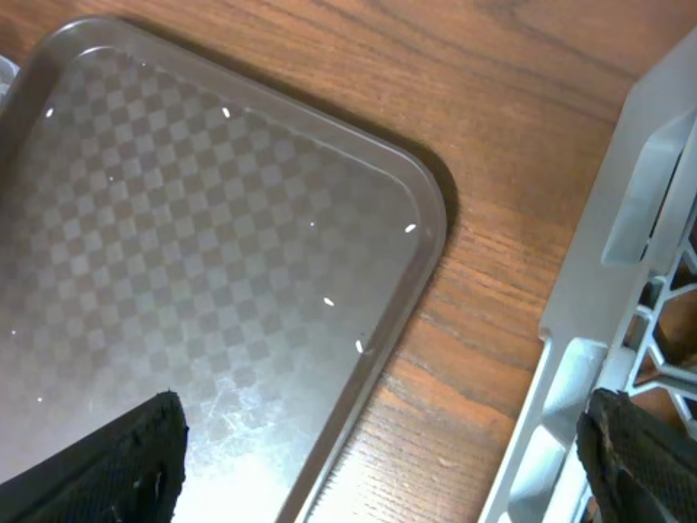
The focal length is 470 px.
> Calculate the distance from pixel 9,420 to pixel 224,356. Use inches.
Straight line: 5.9 inches.
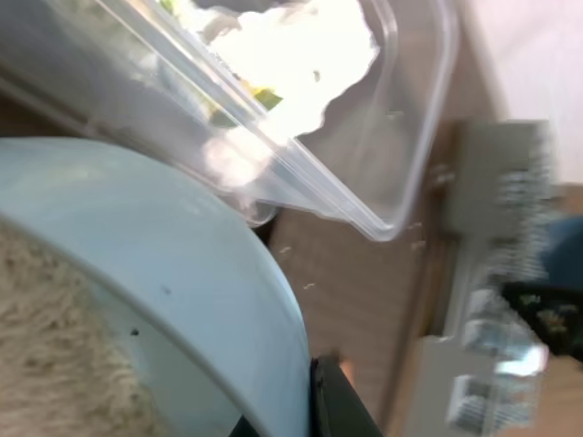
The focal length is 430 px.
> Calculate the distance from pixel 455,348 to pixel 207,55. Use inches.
Straight line: 19.2 inches.
